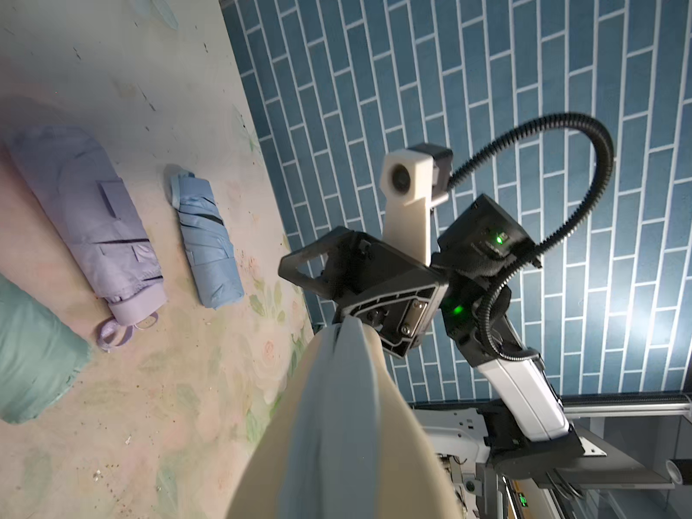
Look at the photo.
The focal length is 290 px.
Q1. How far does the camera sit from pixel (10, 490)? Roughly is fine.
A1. 174 millimeters

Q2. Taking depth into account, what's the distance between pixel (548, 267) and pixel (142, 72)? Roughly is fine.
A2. 775 millimeters

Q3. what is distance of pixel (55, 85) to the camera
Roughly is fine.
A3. 252 millimeters

